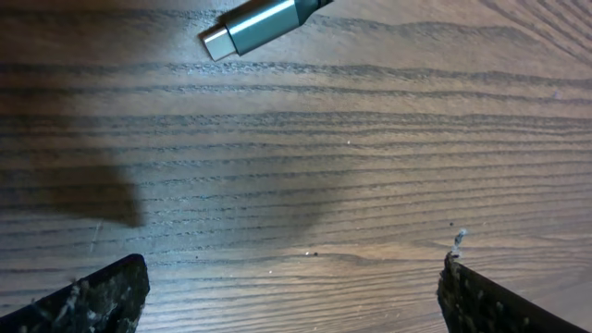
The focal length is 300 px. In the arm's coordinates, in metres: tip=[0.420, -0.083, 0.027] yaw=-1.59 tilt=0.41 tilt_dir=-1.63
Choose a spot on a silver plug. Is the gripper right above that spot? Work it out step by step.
Silver plug: at (254, 22)
Going straight down, the gripper lands at: (260, 212)
Gap right in the image ≈ -0.001 m
Gap up in the image ≈ 0.071 m
Image right, in the arm's axes = (cos(yaw), sin(yaw)) = (cos(-1.59), sin(-1.59)) = (-0.019, -1.000)
Image up, in the arm's axes = (-sin(yaw), cos(yaw)) = (1.000, -0.019)
Move = gap right · image right + gap up · image up = -0.001 · (-0.019, -1.000) + 0.071 · (1.000, -0.019) = (0.071, 0.000) m
New position = tip + move = (0.420, -0.083) + (0.071, 0.000) = (0.491, -0.083) m
Distance to move = √(0.071² + 0.000²) = 0.071 m
Lined up (within 0.02 m)? 0.071 ≥ 0.02, so no
